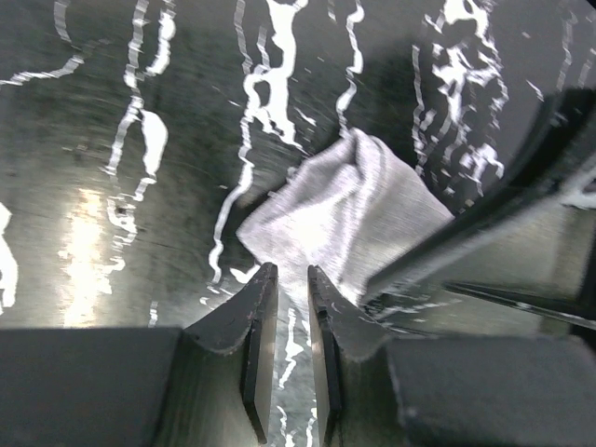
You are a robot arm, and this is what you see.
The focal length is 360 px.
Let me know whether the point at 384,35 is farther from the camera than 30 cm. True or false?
False.

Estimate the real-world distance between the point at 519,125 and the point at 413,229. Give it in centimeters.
About 10.0 cm.

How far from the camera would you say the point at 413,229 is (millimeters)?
About 191 mm.

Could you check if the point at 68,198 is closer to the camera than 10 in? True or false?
True.

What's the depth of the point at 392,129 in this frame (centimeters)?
About 19.4 cm.

